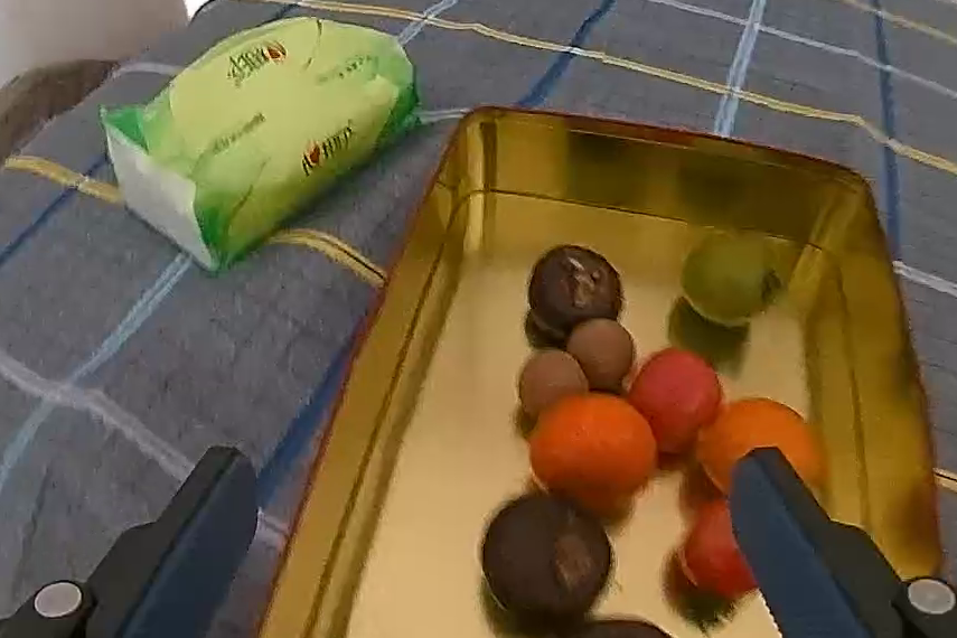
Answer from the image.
(1) If the image is turned a quarter turn counterclockwise, does the green tissue pack at 284,108 end up lower or higher than the small orange fruit at 589,441?
Solution: lower
(2) Would the green tissue pack at 284,108 be cut away before the middle if you cropped the photo bit by bit from its left side?
Solution: yes
(3) Suppose the gripper picks items starting from the bottom of the frame and working up. Which of the green tissue pack at 284,108 or the small orange fruit at 589,441 does it pick second?
Solution: the green tissue pack
(4) Reading the picture downward from its upper edge, which comes last, the green tissue pack at 284,108 or the small orange fruit at 589,441?
Solution: the small orange fruit
(5) Of the statements the small orange fruit at 589,441 is nearer or the green tissue pack at 284,108 is nearer, regarding closeness to the lens, which one is an error?
Solution: the green tissue pack is nearer
